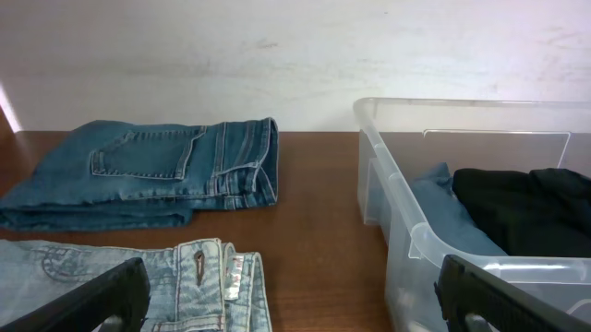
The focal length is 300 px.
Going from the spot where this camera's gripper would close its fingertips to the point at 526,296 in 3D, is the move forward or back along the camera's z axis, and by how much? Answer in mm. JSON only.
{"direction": "back", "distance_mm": 28}

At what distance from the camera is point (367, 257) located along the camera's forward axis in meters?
0.328

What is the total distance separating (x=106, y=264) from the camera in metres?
0.268

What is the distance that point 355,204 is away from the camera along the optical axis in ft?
1.350

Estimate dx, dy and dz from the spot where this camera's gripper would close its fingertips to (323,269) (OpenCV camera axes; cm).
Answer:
(2.9, 7.4, 21.7)

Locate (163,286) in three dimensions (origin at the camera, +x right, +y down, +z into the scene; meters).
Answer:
(-0.113, 0.102, 0.254)

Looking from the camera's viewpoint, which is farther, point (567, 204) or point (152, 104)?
point (152, 104)

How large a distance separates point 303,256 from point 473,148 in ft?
0.882

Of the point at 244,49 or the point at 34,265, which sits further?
the point at 244,49

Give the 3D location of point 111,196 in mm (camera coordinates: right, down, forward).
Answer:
(-218, 36, 350)

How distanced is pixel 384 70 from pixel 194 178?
40.6 cm

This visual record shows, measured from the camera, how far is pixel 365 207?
37.6 cm

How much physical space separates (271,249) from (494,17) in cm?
56.0

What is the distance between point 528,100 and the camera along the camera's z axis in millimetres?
607

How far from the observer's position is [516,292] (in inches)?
2.67

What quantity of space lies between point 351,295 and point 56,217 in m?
0.349

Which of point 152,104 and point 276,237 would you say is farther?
point 152,104

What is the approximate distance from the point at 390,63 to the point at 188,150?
398mm

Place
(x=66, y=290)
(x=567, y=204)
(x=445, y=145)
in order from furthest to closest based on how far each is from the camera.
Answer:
(x=445, y=145) → (x=567, y=204) → (x=66, y=290)

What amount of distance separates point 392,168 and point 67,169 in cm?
42.4

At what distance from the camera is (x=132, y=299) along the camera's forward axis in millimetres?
86

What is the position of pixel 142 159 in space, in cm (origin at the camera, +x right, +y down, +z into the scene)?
(-22.3, -1.1, 43.3)

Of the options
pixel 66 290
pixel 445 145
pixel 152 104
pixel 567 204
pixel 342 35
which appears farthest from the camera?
pixel 152 104

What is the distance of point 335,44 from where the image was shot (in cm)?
54.8

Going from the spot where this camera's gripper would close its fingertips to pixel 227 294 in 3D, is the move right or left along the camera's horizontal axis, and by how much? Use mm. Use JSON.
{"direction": "left", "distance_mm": 56}

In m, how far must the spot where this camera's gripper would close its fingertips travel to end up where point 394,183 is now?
0.140

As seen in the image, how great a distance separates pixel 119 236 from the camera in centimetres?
34.9
